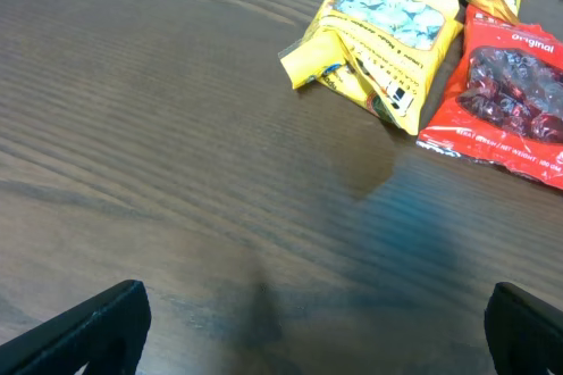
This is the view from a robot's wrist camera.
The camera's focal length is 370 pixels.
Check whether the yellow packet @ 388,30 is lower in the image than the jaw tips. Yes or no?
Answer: no
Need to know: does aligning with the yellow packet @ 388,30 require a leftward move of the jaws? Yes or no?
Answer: no
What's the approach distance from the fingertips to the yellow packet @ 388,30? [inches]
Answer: approximately 7.7 inches
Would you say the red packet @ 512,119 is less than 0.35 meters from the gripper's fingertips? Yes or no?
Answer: yes
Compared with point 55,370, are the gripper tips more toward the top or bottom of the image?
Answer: top
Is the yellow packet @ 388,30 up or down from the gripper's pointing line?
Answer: up
